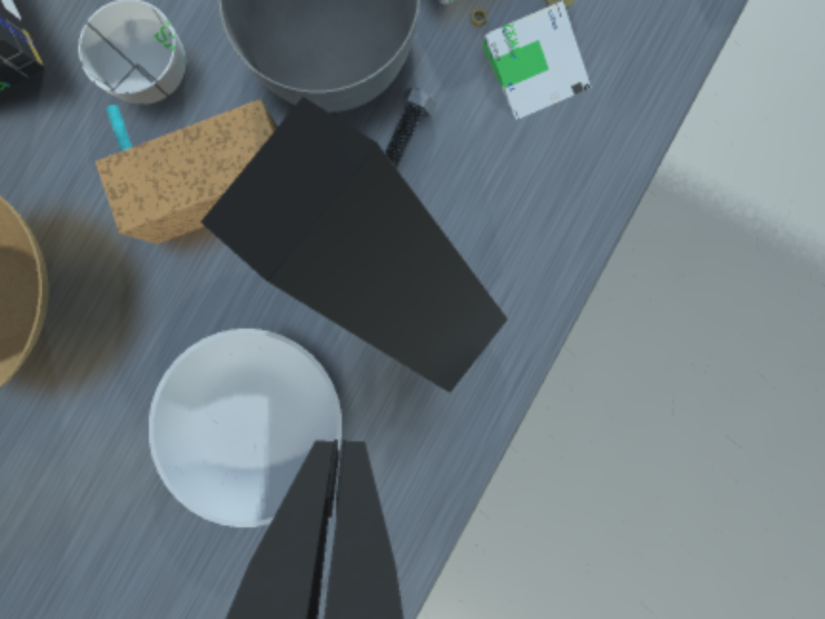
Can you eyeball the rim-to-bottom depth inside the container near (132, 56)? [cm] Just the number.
2.1

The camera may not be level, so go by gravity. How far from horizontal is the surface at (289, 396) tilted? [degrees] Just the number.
4

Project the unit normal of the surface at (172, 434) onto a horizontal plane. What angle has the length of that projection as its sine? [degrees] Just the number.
41

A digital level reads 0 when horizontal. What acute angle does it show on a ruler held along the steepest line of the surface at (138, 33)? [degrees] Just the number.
0

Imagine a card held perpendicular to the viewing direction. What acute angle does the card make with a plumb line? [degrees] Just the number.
89

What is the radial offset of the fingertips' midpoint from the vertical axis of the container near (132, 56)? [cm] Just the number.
24.9

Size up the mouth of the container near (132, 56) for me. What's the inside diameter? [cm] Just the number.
5.7

